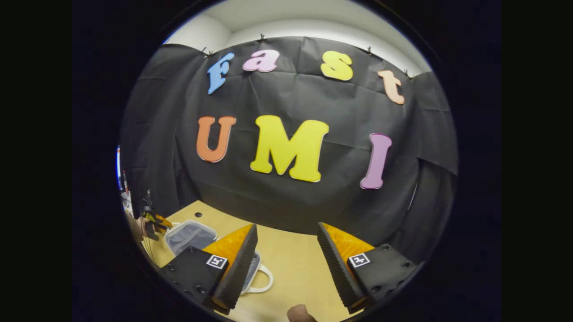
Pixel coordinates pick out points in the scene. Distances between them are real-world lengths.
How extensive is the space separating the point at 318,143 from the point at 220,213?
757 millimetres

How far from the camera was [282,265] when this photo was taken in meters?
0.53

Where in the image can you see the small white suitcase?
[190, 235]

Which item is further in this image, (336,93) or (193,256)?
(336,93)

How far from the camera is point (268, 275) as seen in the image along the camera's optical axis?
455 millimetres

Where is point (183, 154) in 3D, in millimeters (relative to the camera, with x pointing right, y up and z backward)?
(-704, 159, -843)

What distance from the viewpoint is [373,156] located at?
0.61 meters

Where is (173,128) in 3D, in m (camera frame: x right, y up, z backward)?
(-0.797, 0.374, -0.780)

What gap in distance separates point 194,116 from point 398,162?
4.133ft

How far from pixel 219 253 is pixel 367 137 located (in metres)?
0.74

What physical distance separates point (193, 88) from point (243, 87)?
46.4 centimetres

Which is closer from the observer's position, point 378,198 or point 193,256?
point 193,256

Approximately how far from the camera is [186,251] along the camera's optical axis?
0.07 m

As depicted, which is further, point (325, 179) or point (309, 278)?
point (325, 179)

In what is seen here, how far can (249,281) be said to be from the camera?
365mm

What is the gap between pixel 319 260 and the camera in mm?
573

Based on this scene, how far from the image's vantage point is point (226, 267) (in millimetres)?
68

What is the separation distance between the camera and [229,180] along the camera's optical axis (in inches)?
31.80
